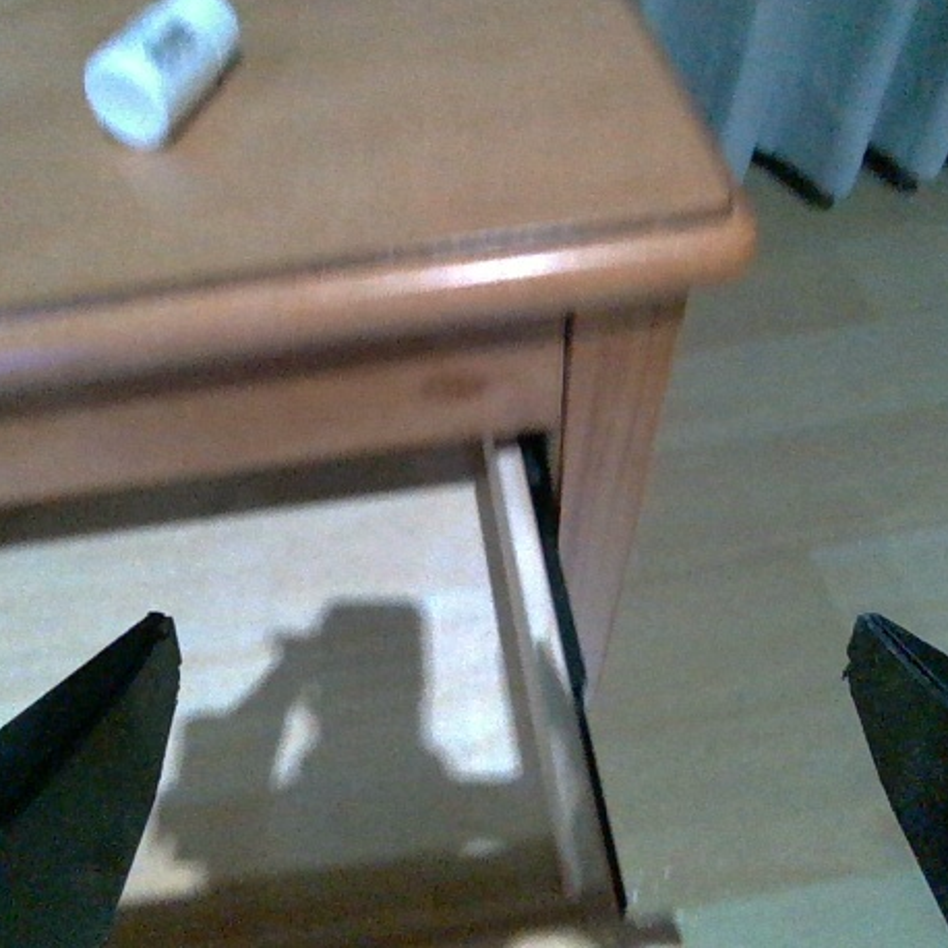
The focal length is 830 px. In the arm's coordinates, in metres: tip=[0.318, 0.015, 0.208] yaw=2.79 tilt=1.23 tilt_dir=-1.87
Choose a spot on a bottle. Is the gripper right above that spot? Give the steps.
Bottle: at (162, 63)
Going straight down, the gripper lands at: (525, 799)
Offset right in the image ≈ -0.102 m
Offset up in the image ≈ 0.214 m
Image right, in the arm's axes = (cos(yaw), sin(yaw)) = (cos(2.79), sin(2.79)) = (-0.939, 0.344)
Image up, in the arm's axes = (-sin(yaw), cos(yaw)) = (-0.344, -0.939)
Move = offset right × image right + offset up × image up = -0.102 × (-0.939, 0.344) + 0.214 × (-0.344, -0.939) = (0.022, -0.236) m
New position = tip + move = (0.318, 0.015) + (0.022, -0.236) = (0.340, -0.221) m
Distance to move = √(0.022² + (-0.236)²) = 0.237 m
Lined up (within 0.02 m)? 0.237 ≥ 0.02, so no
